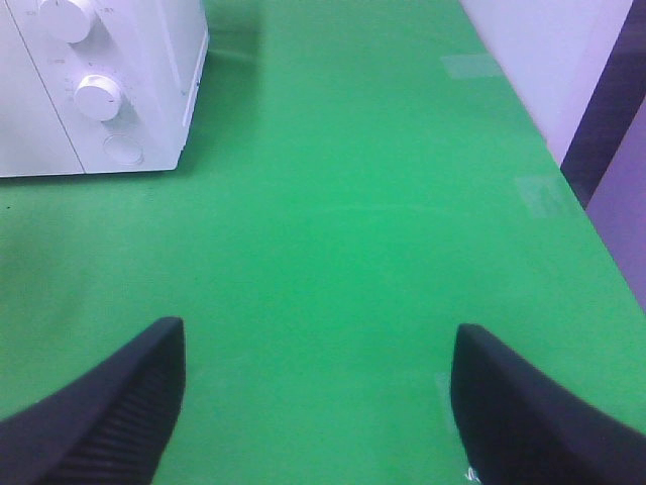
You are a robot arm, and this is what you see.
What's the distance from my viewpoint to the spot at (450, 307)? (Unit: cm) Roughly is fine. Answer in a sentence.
Its depth is about 41 centimetres.
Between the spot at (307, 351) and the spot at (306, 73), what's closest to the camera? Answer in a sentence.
The spot at (307, 351) is closer.
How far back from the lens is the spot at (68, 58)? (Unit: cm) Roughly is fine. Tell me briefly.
About 42 centimetres.
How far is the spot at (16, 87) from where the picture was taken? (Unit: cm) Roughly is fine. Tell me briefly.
Somewhere near 43 centimetres.
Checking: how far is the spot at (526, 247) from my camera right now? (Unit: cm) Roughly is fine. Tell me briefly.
46 centimetres.
